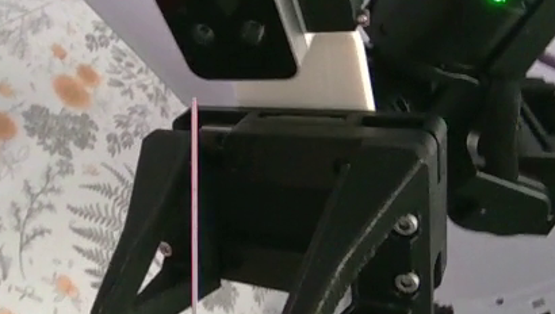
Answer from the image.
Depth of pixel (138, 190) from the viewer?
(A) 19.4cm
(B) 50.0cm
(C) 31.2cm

(A)

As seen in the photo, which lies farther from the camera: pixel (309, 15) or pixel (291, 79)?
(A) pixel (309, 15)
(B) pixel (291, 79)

(B)

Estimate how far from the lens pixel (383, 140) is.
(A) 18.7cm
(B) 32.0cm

(A)

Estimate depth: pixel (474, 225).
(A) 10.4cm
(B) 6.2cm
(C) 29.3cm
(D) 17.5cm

(C)

